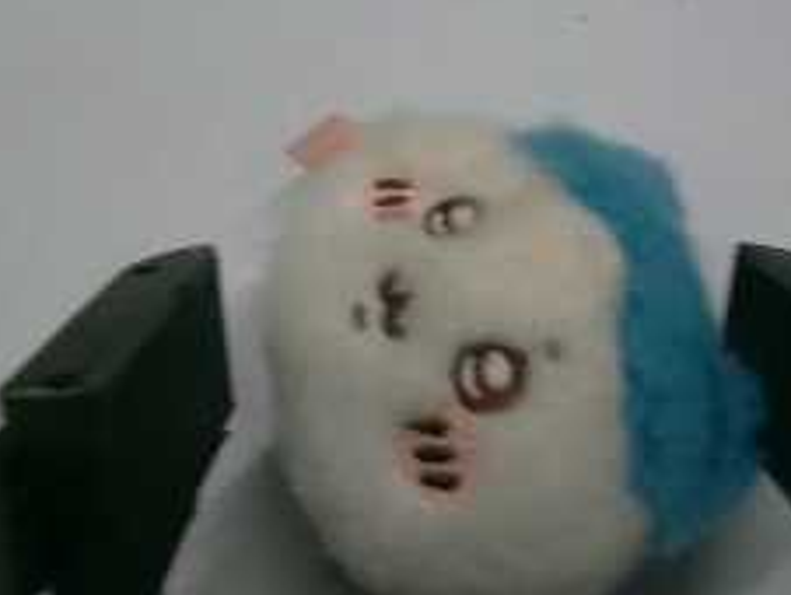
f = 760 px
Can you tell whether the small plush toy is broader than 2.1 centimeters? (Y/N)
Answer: Y
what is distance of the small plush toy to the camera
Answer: 8.7 centimeters
